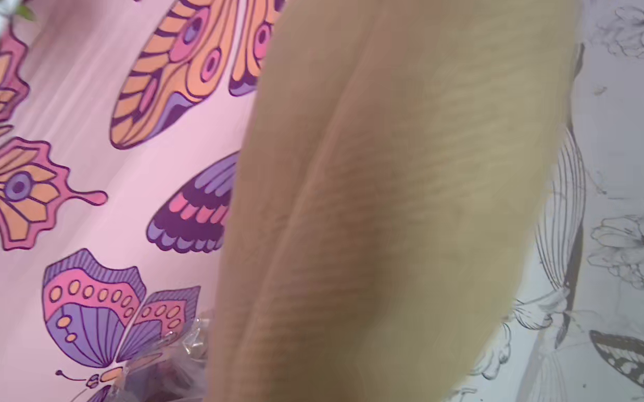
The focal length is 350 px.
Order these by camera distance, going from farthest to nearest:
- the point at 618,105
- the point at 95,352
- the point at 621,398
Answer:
the point at 95,352, the point at 618,105, the point at 621,398

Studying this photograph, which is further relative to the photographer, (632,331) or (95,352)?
(95,352)

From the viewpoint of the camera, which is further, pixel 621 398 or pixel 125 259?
pixel 125 259

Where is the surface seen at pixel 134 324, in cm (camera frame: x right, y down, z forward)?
(-21.0, 13.0, 36.5)

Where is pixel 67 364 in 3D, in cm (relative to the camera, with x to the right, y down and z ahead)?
(-26.9, 16.2, 33.5)

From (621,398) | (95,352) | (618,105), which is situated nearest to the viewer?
(621,398)

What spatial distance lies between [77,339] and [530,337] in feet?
1.339

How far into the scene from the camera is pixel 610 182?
0.296 m

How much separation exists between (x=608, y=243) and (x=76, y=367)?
0.491 m

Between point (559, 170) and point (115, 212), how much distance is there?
1.263 feet

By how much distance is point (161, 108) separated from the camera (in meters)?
0.290

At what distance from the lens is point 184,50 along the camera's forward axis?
0.930ft

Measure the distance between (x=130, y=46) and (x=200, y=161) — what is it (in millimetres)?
113

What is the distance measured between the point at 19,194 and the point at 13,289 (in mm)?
88

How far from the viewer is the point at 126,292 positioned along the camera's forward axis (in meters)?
0.343

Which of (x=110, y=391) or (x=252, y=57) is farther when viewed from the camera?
(x=110, y=391)

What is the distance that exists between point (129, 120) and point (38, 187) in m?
0.088

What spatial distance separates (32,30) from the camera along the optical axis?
0.708ft

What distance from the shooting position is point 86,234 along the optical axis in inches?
11.54

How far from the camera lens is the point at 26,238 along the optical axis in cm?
26.5

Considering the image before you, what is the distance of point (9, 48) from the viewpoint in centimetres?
21.2

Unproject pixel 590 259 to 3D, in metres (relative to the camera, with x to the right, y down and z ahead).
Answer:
(0.191, 0.040, 0.282)

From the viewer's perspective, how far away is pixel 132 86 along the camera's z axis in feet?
0.883
